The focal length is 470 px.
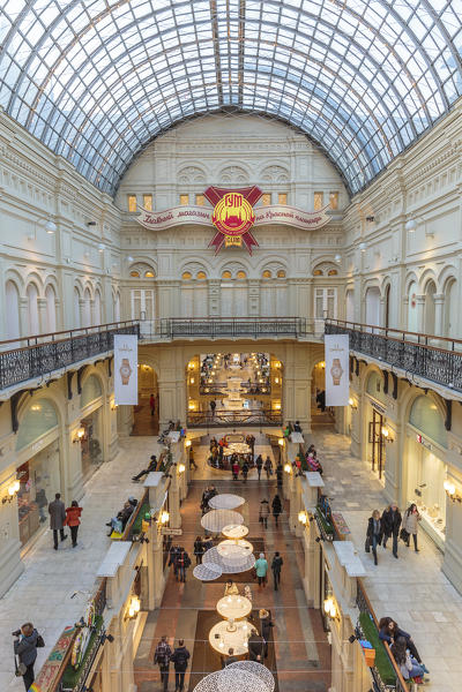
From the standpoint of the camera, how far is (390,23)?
53.8 feet

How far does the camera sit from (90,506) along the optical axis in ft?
52.5

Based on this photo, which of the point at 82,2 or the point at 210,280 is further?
the point at 210,280

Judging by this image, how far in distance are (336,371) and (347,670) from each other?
8.71m

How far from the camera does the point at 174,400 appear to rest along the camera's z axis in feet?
87.9

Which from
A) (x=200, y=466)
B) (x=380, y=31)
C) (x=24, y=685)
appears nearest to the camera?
(x=24, y=685)

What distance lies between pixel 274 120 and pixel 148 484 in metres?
22.0

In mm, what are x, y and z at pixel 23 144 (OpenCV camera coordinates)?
(-6425, -6246, 14492)

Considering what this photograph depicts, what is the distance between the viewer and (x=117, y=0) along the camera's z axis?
17578 mm

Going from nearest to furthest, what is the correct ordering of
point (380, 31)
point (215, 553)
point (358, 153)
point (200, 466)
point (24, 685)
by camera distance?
point (24, 685)
point (215, 553)
point (380, 31)
point (358, 153)
point (200, 466)

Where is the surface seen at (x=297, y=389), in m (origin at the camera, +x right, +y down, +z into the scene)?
(3.81, 2.48, 26.80)

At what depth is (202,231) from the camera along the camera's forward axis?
2723 cm

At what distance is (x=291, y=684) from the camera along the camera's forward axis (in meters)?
12.4

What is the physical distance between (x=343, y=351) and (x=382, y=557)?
261 inches

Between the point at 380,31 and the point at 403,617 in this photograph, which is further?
the point at 380,31

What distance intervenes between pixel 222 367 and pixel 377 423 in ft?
106

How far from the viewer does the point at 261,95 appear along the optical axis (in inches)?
1043

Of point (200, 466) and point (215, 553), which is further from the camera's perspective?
point (200, 466)

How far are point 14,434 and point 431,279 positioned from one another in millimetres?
13134

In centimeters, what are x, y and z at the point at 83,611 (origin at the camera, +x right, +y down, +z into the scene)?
(-321, 580, 1020)

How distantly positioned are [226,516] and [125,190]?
1985 centimetres

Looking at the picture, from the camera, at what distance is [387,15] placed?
16.2m

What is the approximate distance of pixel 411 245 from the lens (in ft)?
54.1
